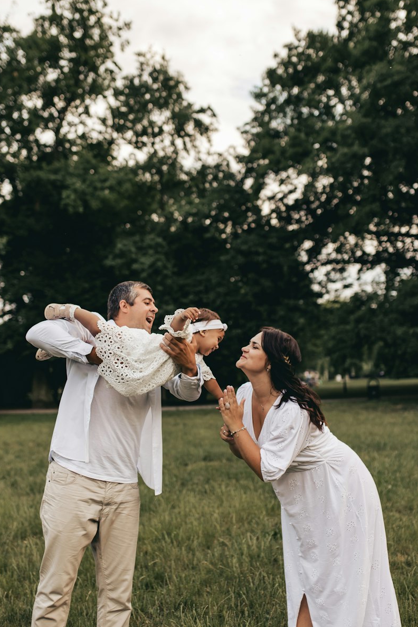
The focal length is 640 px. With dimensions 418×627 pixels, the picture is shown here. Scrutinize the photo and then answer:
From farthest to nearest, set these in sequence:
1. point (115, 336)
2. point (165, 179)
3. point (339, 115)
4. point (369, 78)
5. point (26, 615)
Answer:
point (165, 179) > point (339, 115) > point (369, 78) > point (26, 615) > point (115, 336)

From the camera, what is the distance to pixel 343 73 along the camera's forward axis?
90.1 ft

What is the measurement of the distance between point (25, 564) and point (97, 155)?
32100 millimetres

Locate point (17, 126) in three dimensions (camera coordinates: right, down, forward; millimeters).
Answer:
(-9327, -9127, 31328)

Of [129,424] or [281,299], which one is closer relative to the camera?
[129,424]

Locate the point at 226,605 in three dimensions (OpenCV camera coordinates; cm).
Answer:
(14, 226, 495)

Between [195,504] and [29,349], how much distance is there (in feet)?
87.1

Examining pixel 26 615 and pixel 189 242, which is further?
pixel 189 242

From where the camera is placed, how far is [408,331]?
24.7 meters

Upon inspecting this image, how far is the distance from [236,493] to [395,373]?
20.5 meters

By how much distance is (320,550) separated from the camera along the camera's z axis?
12.0 feet

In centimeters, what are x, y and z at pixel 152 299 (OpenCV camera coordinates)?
(-32, -8, 367)

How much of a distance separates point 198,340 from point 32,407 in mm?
32475

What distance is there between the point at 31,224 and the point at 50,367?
7.37 meters

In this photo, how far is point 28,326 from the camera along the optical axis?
30868 millimetres

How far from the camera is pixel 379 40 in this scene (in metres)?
25.5

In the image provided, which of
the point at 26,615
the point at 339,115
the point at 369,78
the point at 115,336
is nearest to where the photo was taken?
the point at 115,336

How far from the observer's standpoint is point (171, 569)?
591 cm

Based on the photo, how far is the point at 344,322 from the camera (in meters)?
28.3

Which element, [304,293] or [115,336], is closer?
[115,336]

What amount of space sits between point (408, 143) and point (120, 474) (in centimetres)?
2331

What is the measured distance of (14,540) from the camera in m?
7.09

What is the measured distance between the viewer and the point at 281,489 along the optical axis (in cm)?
380
